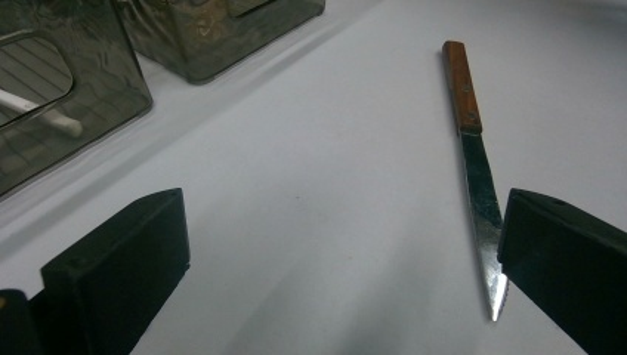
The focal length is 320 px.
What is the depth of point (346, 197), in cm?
16.4
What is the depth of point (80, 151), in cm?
17.1
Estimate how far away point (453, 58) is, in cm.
23.1
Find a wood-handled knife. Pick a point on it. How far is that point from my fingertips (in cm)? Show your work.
Where the fingertips would meet: pixel (340, 198), depth ≈ 11.4 cm
Wood-handled knife: pixel (473, 147), depth ≈ 18.2 cm
Forward = object depth − fingertip depth = 18.2 − 11.4 = 6.8 cm
Right of the fingertips ≈ 8.2 cm
Down from the fingertips ≈ -2.5 cm
Distance = √(forward² + right² + down²) = √(6.8² + 8.2² + (-2.5)²) = 10.9 cm
